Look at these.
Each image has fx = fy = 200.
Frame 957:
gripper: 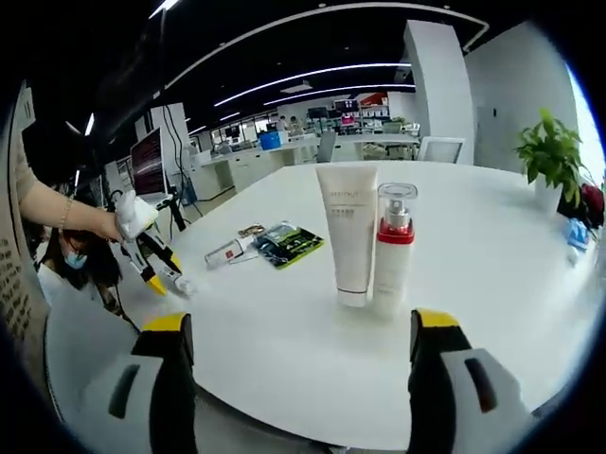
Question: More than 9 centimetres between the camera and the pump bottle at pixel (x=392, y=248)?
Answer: Yes.

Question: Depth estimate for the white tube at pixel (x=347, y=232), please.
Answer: About 20.3 centimetres.

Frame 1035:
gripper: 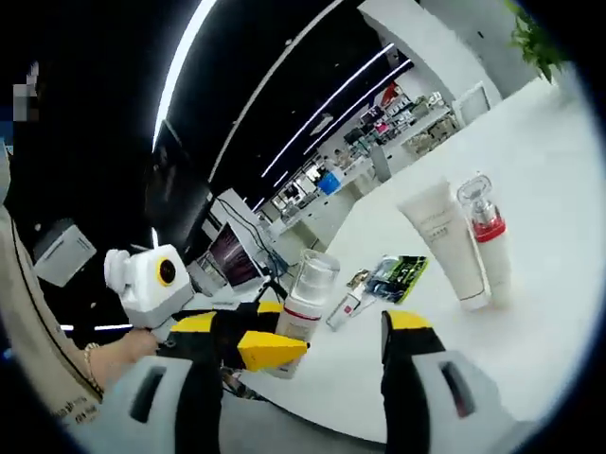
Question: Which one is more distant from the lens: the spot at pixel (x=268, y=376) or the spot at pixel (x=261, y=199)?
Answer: The spot at pixel (x=261, y=199).

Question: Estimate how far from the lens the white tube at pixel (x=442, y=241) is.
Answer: About 16.4 centimetres.

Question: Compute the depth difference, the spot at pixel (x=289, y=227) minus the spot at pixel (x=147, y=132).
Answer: About 207.0 centimetres.

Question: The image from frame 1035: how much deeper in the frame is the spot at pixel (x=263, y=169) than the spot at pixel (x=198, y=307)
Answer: About 518.9 centimetres.

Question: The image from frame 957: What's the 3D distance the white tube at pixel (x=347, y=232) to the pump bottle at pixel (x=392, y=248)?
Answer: About 5.0 centimetres.

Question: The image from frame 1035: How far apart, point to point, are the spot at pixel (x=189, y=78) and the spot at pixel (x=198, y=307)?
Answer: About 253.6 centimetres.

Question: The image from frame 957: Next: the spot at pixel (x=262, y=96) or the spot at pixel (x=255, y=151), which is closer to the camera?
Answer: The spot at pixel (x=255, y=151).

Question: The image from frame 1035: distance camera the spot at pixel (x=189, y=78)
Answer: About 154.1 centimetres.

